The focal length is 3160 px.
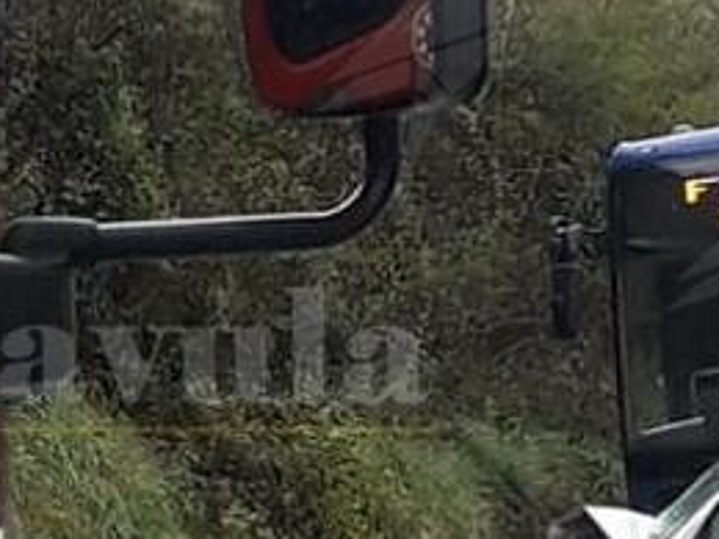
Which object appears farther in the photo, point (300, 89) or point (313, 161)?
point (313, 161)

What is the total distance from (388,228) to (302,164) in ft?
7.67

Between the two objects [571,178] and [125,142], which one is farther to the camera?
[571,178]

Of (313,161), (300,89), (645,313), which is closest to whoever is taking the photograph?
(300,89)

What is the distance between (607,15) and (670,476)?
6.59 ft

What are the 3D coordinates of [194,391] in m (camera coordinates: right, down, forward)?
(-0.67, 0.49, 12.80)

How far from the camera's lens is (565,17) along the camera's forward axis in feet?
41.5

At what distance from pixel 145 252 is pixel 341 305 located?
940cm

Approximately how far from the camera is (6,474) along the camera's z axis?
3.51 metres

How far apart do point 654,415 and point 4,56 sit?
3.71 m

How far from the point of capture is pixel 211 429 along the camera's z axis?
43.7 feet

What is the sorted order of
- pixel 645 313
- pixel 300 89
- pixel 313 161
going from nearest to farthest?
pixel 300 89, pixel 313 161, pixel 645 313

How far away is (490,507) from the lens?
12.9 metres

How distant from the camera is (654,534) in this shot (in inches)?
480

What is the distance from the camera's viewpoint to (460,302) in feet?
40.7

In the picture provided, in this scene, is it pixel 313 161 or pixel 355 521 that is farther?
pixel 355 521

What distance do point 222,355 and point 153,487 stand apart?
621 millimetres

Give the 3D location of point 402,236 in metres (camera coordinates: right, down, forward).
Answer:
(0.17, -0.13, 12.36)

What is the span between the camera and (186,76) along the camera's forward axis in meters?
10.3

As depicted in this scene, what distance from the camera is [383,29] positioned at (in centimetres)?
325

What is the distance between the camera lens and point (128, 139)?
10339 millimetres

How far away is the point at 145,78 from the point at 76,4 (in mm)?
856

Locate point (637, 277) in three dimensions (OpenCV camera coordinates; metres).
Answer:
(1.05, 0.03, 12.16)
